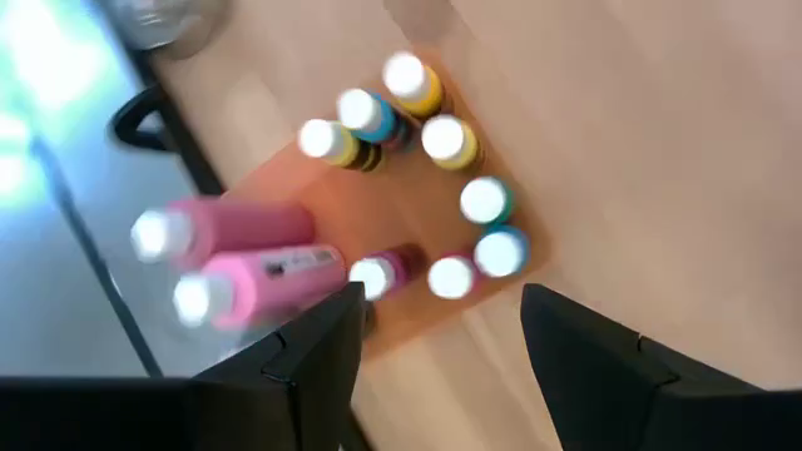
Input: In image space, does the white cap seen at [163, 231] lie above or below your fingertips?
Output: In the photo, the white cap seen at [163, 231] is above the fingertips.
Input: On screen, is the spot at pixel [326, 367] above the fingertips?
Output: No.
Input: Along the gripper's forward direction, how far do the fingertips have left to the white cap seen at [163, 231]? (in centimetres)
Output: To be level with the white cap seen at [163, 231], the gripper must still advance 13.7 centimetres.
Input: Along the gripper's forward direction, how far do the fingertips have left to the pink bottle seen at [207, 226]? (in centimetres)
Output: To be level with the pink bottle seen at [207, 226], the gripper must still advance 15.8 centimetres.
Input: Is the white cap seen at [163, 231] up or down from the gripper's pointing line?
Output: In the gripper's own frame, the vertical direction toward the white cap seen at [163, 231] is down.
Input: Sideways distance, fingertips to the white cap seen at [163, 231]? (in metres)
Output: The TCP must translate sideways to align with the white cap seen at [163, 231], by 0.160 metres to the left.
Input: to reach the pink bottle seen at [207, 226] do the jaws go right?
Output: No
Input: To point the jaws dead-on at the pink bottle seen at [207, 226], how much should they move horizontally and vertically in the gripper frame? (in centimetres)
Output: The in-plane displacement from the gripper axis to the pink bottle seen at [207, 226] amounts to 14.3 centimetres to the left and 3.5 centimetres down.
